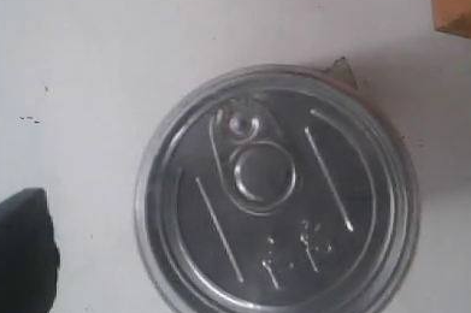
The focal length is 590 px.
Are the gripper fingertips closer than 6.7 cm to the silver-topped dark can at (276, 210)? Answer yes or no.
Yes
